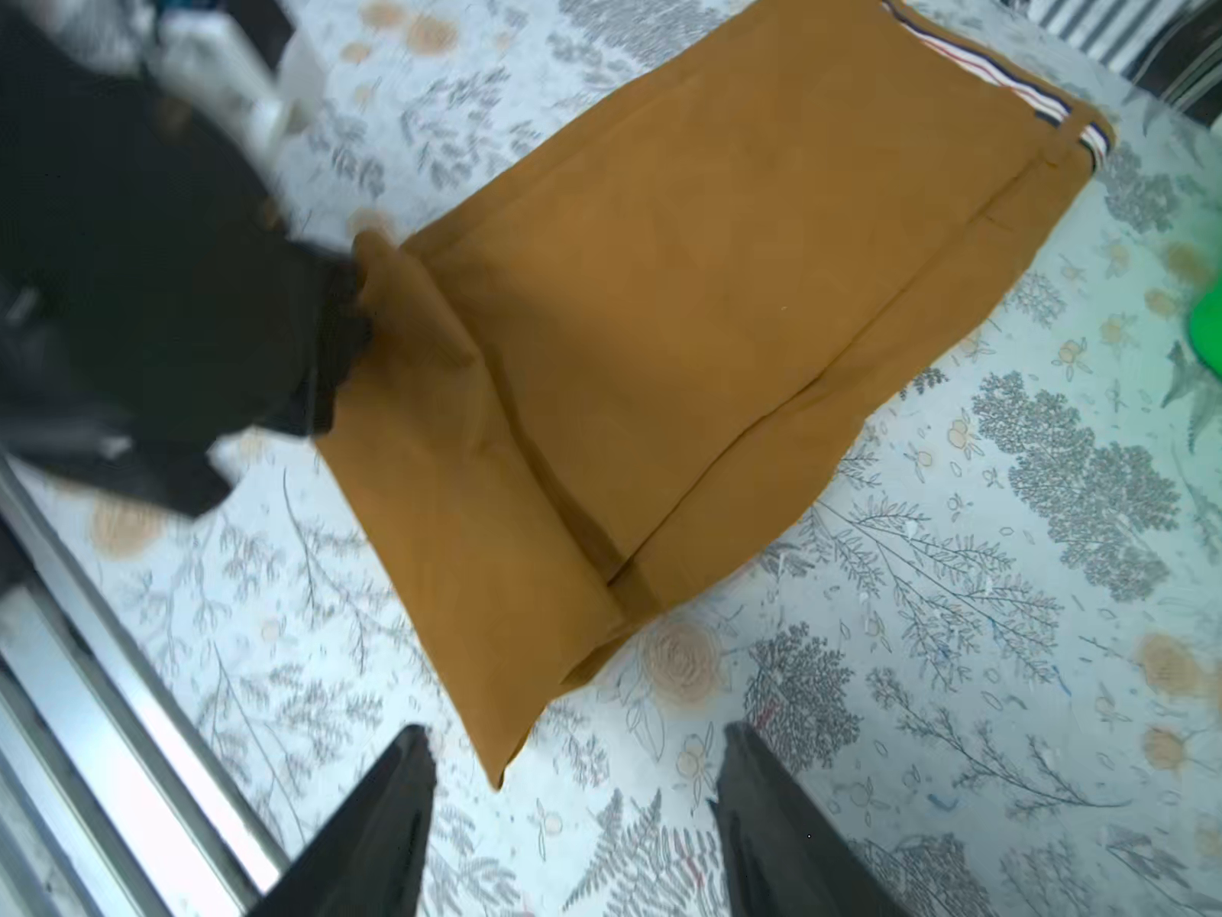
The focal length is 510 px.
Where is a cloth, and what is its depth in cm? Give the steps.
Location: (651, 326)
Edge pixels: (379, 555), (956, 38)
Size in the image = sqrt((956 - 379)^2 + (555 - 38)^2) = 775 px
True size: about 46.9 cm
Depth = focal length * true size / size in the image = 510 * 46.9 / 775 = 30.9 cm
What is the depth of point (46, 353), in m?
0.075
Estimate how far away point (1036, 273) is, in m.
0.335
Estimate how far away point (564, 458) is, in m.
0.265
